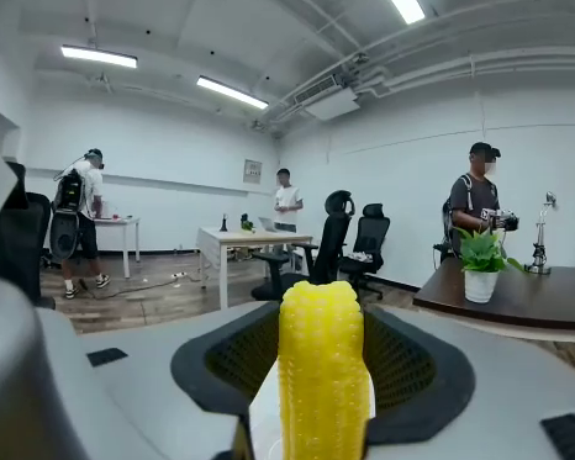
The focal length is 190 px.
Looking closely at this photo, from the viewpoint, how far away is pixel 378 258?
204.3 cm

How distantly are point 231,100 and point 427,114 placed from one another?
3753 mm

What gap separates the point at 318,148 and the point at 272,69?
5.858 feet

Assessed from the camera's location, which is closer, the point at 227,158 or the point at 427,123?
the point at 427,123

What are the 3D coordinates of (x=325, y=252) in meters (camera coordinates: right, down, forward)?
(0.221, 0.134, 1.091)

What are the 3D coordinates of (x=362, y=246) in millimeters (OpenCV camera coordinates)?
(991, 227, 2362)

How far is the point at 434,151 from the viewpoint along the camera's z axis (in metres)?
1.860

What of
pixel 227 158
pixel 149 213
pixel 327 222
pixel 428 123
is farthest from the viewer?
pixel 227 158

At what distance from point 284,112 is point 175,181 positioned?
2707 millimetres

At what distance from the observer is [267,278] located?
287.8 cm

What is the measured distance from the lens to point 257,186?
469.7cm

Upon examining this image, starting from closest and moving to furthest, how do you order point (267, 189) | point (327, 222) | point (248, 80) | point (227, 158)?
point (327, 222), point (248, 80), point (227, 158), point (267, 189)

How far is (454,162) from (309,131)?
309.5 centimetres

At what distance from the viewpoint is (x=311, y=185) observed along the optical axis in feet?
12.651

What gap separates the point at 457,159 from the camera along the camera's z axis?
1636mm

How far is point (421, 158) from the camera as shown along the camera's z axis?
2.033 metres

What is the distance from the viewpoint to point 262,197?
481.9cm

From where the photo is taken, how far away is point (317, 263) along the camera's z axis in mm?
1110

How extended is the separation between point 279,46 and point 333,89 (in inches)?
43.53

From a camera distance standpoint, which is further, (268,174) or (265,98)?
(268,174)

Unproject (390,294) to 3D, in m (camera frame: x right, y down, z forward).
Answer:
(1.350, 0.893, 2.210)

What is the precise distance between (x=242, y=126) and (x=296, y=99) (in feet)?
6.237

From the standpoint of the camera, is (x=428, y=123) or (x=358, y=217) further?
(x=358, y=217)
